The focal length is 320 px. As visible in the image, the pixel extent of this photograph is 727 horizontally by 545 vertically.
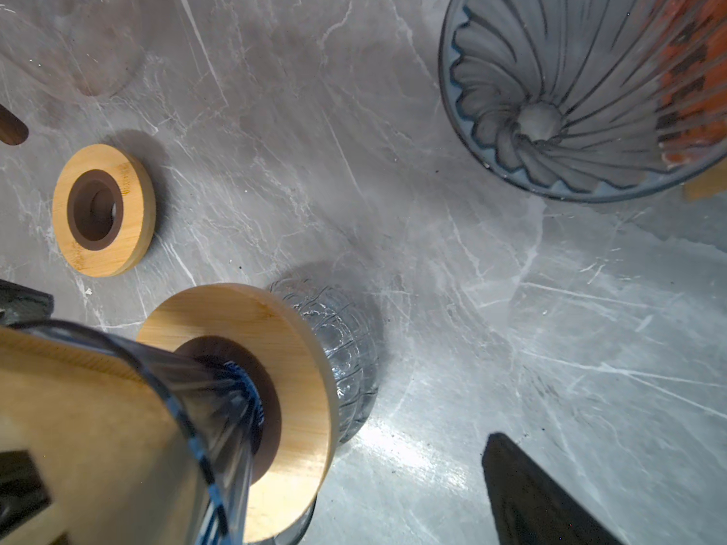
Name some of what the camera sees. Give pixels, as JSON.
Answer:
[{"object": "spare wooden ring", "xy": [104, 210]}]

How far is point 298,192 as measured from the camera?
234 mm

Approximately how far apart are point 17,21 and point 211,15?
0.229 m

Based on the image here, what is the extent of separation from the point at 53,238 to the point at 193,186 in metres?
0.167

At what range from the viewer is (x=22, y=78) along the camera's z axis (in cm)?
29.1

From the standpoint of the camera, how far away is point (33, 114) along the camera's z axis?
28.9 cm

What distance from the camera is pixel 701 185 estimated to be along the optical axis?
0.178 m

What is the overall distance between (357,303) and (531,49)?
16.4 cm

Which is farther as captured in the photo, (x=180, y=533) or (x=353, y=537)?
(x=353, y=537)

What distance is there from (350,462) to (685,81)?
28.2cm

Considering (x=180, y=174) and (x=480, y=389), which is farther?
(x=180, y=174)

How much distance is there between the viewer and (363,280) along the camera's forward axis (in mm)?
227

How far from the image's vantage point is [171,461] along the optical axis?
6.5 cm

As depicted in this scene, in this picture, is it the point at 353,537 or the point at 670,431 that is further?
the point at 353,537

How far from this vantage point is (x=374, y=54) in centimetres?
21.9

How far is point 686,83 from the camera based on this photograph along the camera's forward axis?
170 mm

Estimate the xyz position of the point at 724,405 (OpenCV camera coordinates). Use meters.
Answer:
(0.190, 0.066, 0.188)

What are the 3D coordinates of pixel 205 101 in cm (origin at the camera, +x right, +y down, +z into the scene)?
(-12.7, -12.8, 24.8)
